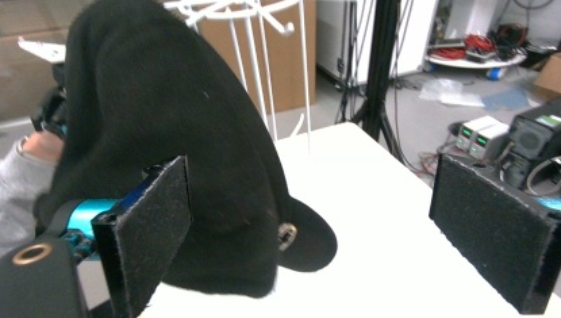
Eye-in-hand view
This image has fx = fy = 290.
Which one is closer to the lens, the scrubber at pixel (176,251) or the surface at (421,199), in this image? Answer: not found
Let me know the depth of the surface at (12,41). [meters] Answer: 2.20 metres
cap visible? Reply YES or NO. Answer: YES
